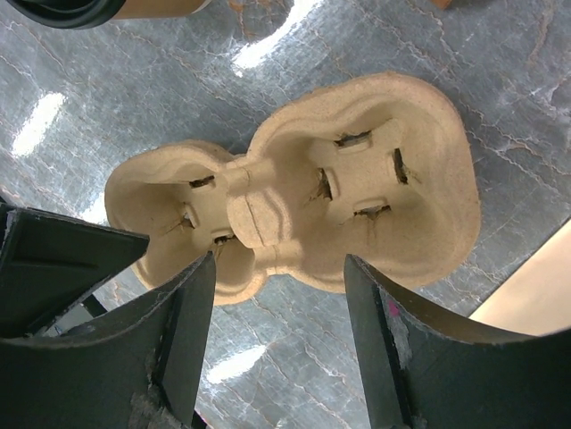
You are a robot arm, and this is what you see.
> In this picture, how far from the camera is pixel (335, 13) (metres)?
0.192 metres.
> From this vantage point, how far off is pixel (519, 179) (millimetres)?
Somewhere near 194 millimetres.
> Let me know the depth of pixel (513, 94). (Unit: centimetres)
Pixel (513, 94) sits about 18.0 centimetres away.
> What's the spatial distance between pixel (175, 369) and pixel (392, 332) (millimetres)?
Somewhere around 58 millimetres.
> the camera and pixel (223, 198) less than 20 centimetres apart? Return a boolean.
False
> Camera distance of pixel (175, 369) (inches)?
3.7 inches or so.
